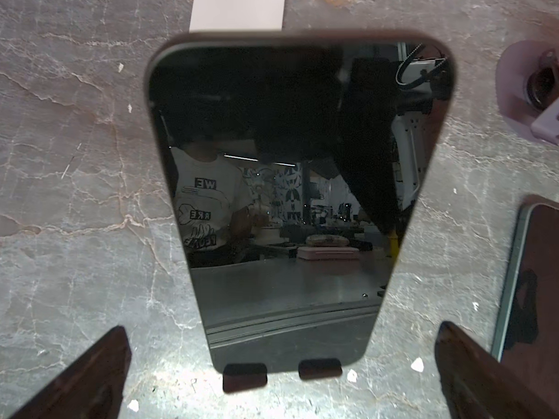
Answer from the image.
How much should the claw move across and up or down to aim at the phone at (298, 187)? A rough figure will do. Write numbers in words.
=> zero centimetres to the right, four centimetres up
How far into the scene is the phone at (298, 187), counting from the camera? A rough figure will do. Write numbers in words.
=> eight centimetres
